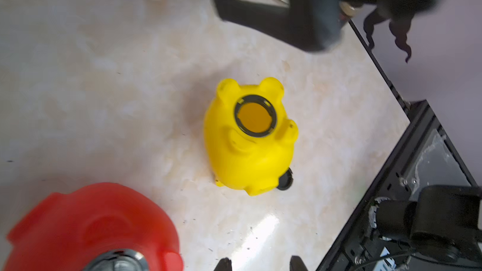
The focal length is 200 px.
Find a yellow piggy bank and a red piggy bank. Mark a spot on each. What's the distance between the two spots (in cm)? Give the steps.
Yellow piggy bank: pixel (249, 159), depth ≈ 19.4 cm
Red piggy bank: pixel (79, 227), depth ≈ 13.4 cm
Gap across the image ≈ 12.0 cm
Depth gap = 19.4 − 13.4 = 6.0 cm
Straight-line distance = √(gap across the image² + depth gap²) = √(12.0² + 6.0²) = 13.4 cm
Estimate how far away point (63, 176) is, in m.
0.211
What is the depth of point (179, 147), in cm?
26.0
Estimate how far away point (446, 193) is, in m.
0.262
